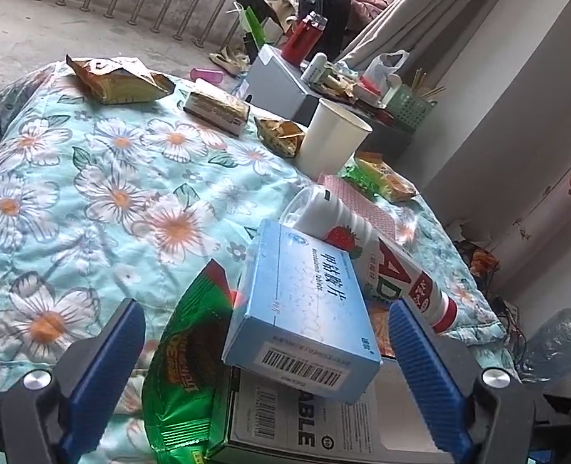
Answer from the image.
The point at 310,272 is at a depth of 23 cm.
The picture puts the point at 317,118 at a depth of 44 cm.
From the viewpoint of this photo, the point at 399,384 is 23 cm away.
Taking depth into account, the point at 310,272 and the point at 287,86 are 101 cm apart.
